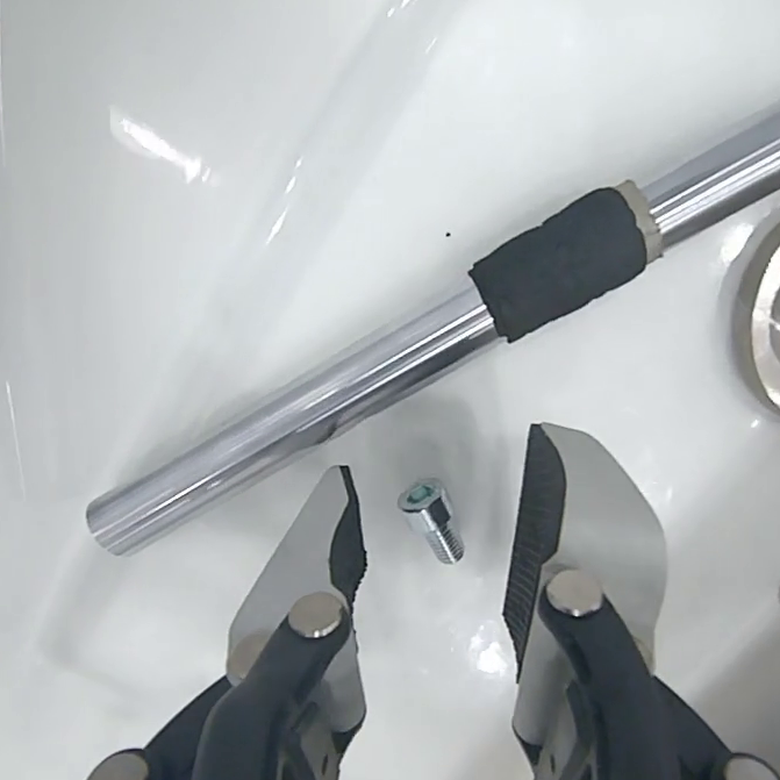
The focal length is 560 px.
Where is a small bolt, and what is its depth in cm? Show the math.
Pixel: (435, 519)
Edge pixels: (413, 484), (460, 559)
Size in the image = sqrt((460 - 413)**2 + (559 - 484)**2) = 89 px
Actual size ~ 2.5 cm
Depth = focal length * actual size / size in the image = 560 * 2.5 / 89 = 15.7 cm
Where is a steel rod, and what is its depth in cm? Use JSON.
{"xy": [549, 280], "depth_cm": 11.9}
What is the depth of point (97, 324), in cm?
13.1
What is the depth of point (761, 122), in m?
0.121
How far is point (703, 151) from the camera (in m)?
0.125
